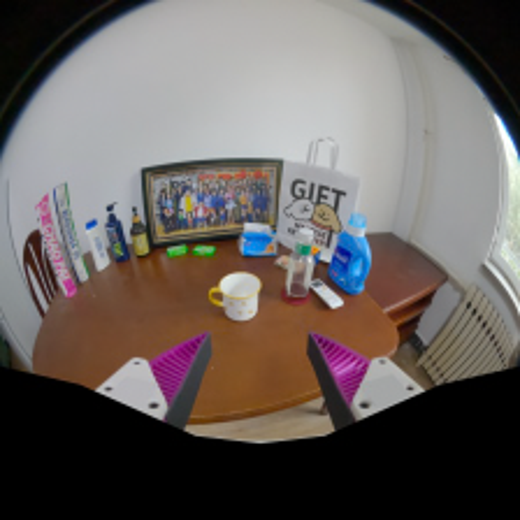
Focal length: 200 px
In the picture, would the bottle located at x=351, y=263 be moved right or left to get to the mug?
Left.
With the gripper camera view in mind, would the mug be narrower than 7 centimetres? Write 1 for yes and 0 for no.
0
